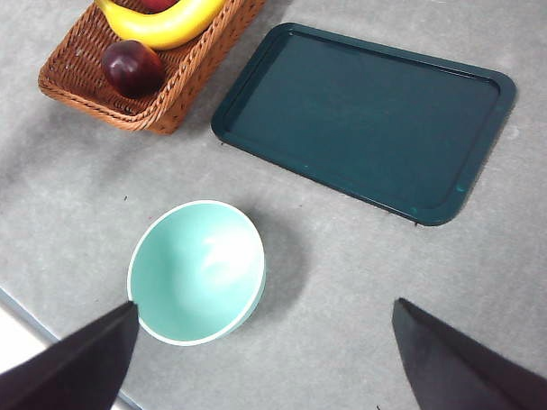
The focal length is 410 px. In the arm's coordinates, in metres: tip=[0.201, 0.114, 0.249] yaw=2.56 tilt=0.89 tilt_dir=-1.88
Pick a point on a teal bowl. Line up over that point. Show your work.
Teal bowl: pixel (196, 281)
Spot straight below the gripper: (356, 381)
Offset right in the picture ≈ -0.140 m
Offset up in the picture ≈ 0.090 m
Picture right, in the arm's axes = (cos(yaw), sin(yaw)) = (cos(2.56), sin(2.56)) = (-0.836, 0.549)
Picture up, in the arm's axes = (-sin(yaw), cos(yaw)) = (-0.549, -0.836)
Move = offset right × picture right + offset up × picture up = -0.140 × (-0.836, 0.549) + 0.090 × (-0.549, -0.836) = (0.068, -0.152) m
Target = tip + move = (0.201, 0.114) + (0.068, -0.152) = (0.269, -0.038) m
Length of the move = √(0.068² + (-0.152)²) = 0.167 m
Already lined up (within 0.02 m)? 0.167 ≥ 0.02, so no
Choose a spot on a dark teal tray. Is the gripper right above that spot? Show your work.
Dark teal tray: pixel (394, 126)
Spot straight below the gripper: (356, 381)
Offset right in the picture ≈ 0.059 m
Offset up in the picture ≈ 0.222 m
Picture right, in the arm's axes = (cos(yaw), sin(yaw)) = (cos(2.56), sin(2.56)) = (-0.836, 0.549)
Picture up, in the arm's axes = (-sin(yaw), cos(yaw)) = (-0.549, -0.836)
Move = offset right × picture right + offset up × picture up = 0.059 × (-0.836, 0.549) + 0.222 × (-0.549, -0.836) = (-0.171, -0.153) m
Target = tip + move = (0.201, 0.114) + (-0.171, -0.153) = (0.030, -0.039) m
Length of the move = √((-0.171)² + (-0.153)²) = 0.229 m
Lined up (within 0.02 m)? 0.229 ≥ 0.02, so no
